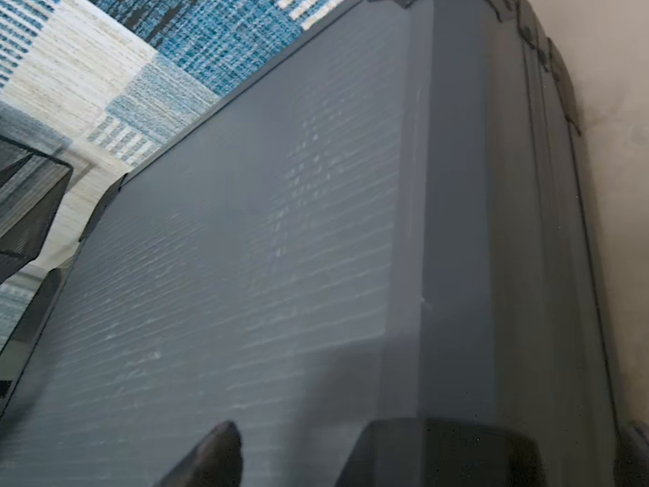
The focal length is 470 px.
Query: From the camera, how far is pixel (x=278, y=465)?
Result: Pixel (x=278, y=465) sits about 129 mm away.
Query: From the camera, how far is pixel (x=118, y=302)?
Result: Pixel (x=118, y=302) sits about 271 mm away.
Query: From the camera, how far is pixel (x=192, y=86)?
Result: Pixel (x=192, y=86) sits about 544 mm away.
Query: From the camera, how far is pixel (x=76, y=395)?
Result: Pixel (x=76, y=395) sits about 253 mm away.
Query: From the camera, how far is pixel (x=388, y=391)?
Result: Pixel (x=388, y=391) sits about 101 mm away.
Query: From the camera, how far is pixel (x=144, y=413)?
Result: Pixel (x=144, y=413) sits about 196 mm away.
